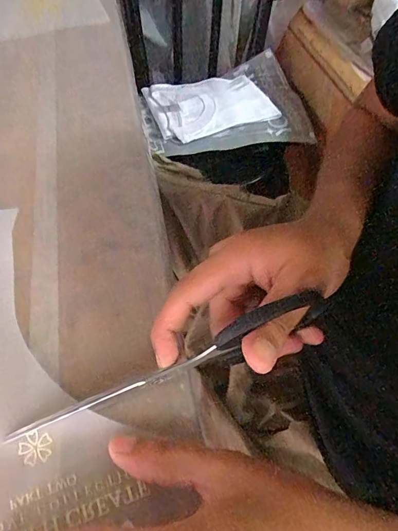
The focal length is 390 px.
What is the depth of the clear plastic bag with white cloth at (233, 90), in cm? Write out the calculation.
Opposite edges: (149, 141), (299, 95)
True size ≈ 35.2 cm
Apparent size = √((299 − 149)² + (141 − 95)²) = 157 px
Depth = focal length × true size / apparent size = 390 × 35.2 / 157 = 87.4 cm
